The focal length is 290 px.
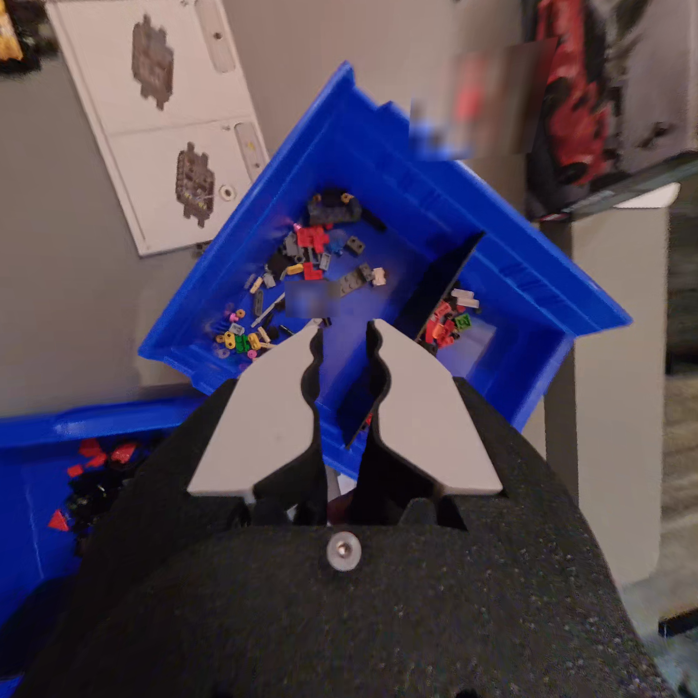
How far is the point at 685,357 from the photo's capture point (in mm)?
1341

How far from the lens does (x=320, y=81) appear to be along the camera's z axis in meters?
0.267

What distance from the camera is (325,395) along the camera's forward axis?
286 millimetres

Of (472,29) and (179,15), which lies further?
(472,29)

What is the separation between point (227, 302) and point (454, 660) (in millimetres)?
233

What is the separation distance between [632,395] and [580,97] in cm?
34.7

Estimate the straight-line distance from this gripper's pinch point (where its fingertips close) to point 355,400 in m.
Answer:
0.125

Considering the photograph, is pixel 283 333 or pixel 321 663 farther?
pixel 283 333

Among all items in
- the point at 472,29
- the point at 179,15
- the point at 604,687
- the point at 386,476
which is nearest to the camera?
the point at 604,687

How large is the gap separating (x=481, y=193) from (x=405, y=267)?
0.102 meters

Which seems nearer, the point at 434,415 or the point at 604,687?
the point at 604,687

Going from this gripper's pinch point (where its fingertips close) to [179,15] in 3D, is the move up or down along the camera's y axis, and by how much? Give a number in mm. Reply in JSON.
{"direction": "up", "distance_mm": 262}

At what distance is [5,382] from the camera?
0.232 metres

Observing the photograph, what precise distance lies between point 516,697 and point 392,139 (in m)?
0.250

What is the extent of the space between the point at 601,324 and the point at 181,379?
36.7 cm

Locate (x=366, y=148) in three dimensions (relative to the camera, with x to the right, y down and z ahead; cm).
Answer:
(1.4, -15.0, 22.0)

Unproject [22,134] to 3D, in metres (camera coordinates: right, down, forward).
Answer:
(-0.248, -0.163, 0.223)

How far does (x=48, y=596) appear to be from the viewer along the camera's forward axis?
22.8 cm

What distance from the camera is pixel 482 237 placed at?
0.743ft

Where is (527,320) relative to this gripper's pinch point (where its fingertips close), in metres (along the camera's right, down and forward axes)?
(0.182, -0.020, 0.152)

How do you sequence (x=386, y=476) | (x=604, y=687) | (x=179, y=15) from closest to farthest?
(x=604, y=687) → (x=386, y=476) → (x=179, y=15)

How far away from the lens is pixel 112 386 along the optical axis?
0.249 metres

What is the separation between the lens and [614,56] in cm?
22.4

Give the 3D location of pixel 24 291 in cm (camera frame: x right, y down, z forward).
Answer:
(-25.6, -4.5, 23.0)

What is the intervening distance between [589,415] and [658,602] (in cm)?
194.9

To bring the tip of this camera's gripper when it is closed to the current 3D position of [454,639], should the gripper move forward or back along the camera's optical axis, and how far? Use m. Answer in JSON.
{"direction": "back", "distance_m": 0.103}

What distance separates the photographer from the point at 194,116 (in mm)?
246
